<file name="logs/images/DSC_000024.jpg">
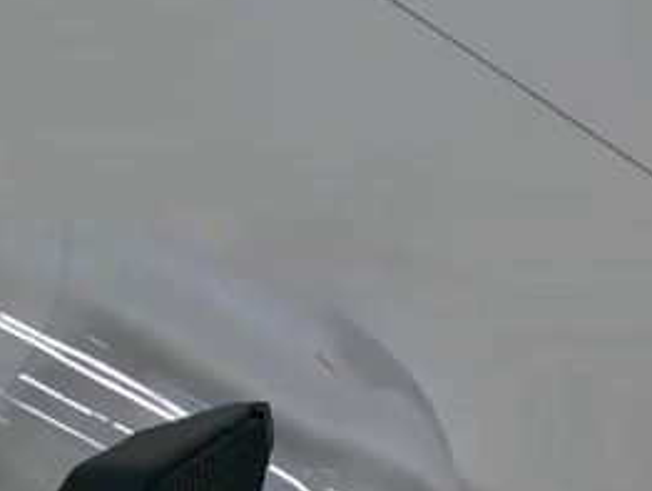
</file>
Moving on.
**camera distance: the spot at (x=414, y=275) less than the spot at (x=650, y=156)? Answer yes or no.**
Yes

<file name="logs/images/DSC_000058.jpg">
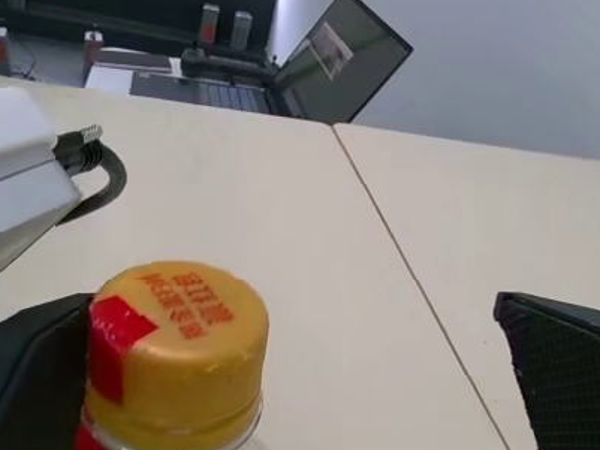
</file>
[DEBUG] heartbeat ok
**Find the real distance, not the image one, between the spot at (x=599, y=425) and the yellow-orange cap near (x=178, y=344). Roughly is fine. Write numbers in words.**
Six centimetres

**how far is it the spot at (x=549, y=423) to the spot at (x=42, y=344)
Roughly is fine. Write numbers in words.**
Seven centimetres

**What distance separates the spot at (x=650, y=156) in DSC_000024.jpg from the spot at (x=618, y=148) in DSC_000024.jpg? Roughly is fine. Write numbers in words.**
One centimetre

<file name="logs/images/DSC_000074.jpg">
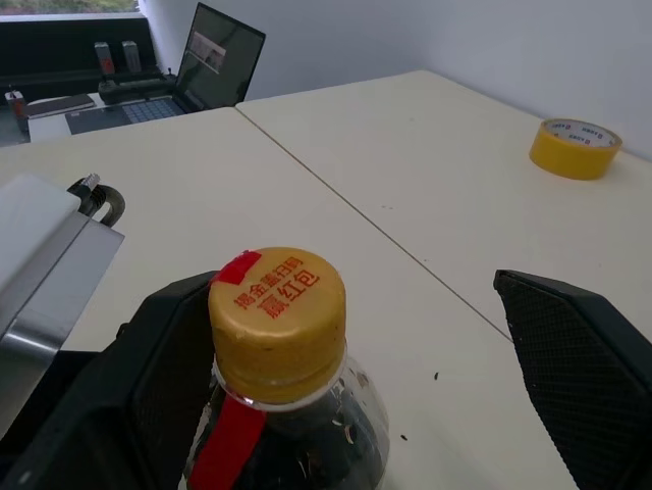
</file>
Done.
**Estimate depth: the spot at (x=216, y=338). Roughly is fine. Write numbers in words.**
Eight centimetres

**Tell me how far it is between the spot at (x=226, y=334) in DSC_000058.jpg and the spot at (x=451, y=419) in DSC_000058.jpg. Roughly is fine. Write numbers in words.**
Twenty-six centimetres

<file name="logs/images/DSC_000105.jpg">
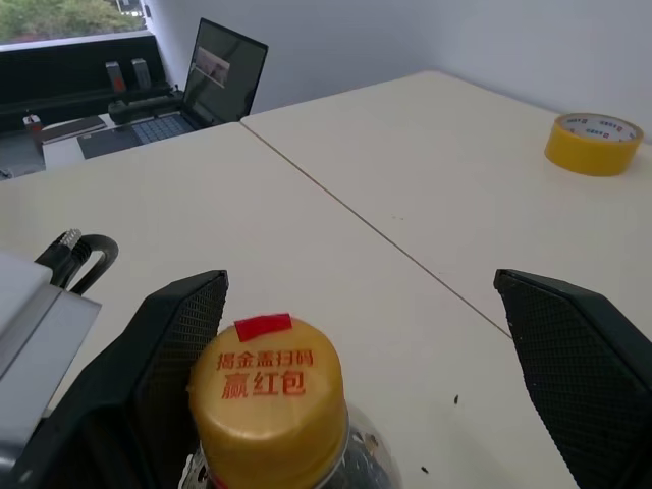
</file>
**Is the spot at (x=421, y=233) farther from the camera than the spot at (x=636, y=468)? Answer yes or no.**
Yes

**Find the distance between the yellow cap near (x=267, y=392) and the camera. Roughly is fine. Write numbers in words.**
Seven centimetres

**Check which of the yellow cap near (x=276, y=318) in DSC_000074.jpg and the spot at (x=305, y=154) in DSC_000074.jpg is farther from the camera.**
The spot at (x=305, y=154) in DSC_000074.jpg

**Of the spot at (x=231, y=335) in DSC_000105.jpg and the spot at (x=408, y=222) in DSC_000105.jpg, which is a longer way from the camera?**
The spot at (x=408, y=222) in DSC_000105.jpg

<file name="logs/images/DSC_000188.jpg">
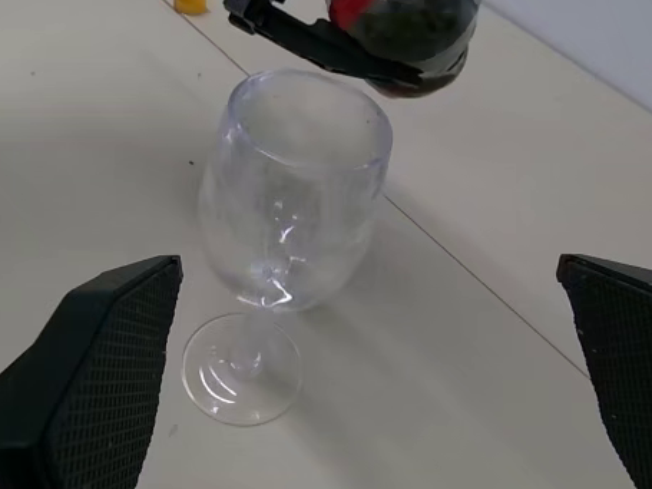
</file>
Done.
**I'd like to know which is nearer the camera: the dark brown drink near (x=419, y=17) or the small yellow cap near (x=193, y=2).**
The dark brown drink

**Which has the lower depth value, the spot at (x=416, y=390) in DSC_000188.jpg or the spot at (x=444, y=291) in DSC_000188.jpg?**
The spot at (x=416, y=390) in DSC_000188.jpg

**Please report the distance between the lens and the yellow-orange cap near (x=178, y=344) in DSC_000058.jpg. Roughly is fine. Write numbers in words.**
Nine centimetres

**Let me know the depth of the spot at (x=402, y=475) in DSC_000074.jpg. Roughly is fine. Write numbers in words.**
Twenty-one centimetres

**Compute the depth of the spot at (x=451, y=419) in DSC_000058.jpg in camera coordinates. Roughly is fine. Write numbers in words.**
Thirty-one centimetres

